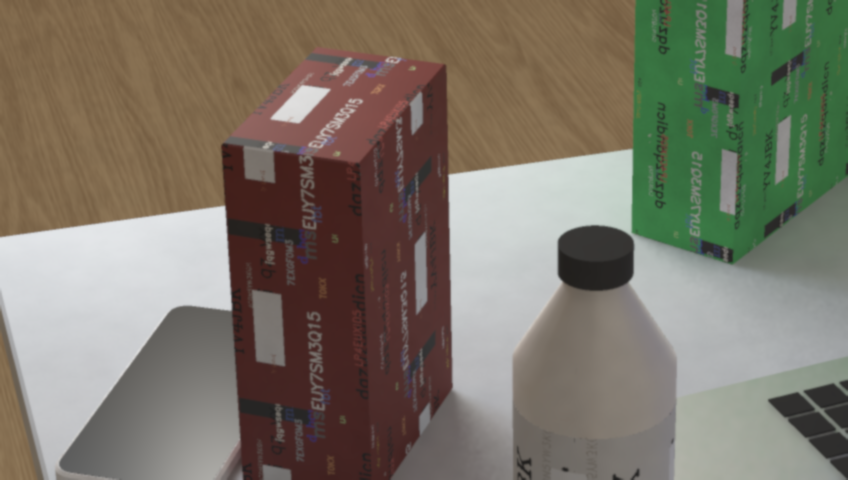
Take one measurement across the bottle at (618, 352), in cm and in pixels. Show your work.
True span ≈ 6.4 cm
Endpoints: (513, 352), (675, 352)
Span in pixels = 675 − 513 = 162 px
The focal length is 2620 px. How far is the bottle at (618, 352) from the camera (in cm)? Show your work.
Distance from the camera = focal length × true span / span in pixels = 2620 × 6.4 / 162 = 103.5 cm
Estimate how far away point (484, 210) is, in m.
1.419
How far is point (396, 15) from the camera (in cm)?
343.4
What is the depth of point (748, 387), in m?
1.230
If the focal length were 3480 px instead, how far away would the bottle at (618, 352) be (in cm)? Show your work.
Distance from the camera = focal length × true span / span in pixels = 3480 × 6.4 / 162 = 137.5 cm
